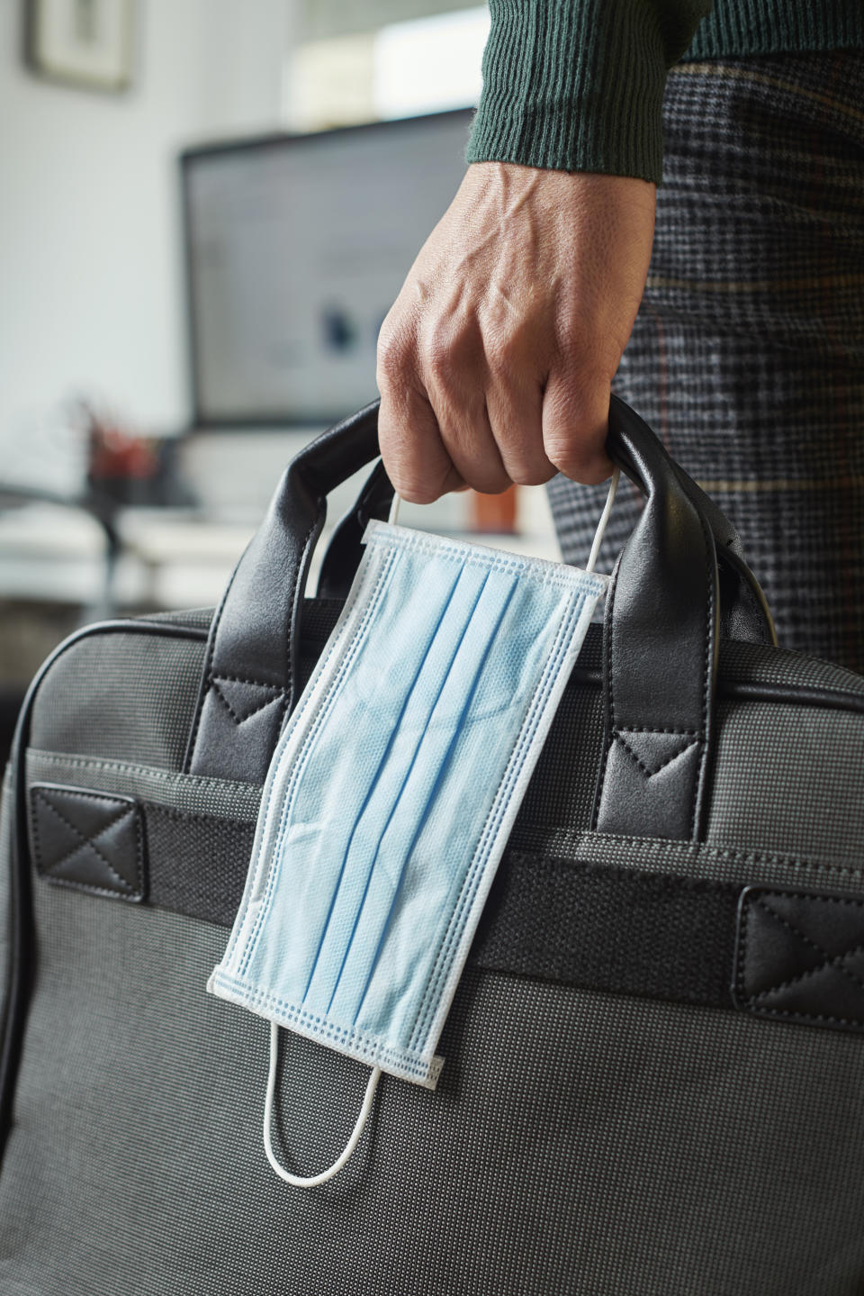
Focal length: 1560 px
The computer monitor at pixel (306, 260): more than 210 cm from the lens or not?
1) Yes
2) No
2
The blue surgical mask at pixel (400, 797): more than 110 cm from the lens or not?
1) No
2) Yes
1
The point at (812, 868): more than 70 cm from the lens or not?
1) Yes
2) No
2
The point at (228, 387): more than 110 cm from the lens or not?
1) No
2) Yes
2
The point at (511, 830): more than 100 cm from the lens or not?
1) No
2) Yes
1
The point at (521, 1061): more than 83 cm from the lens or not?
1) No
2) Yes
1
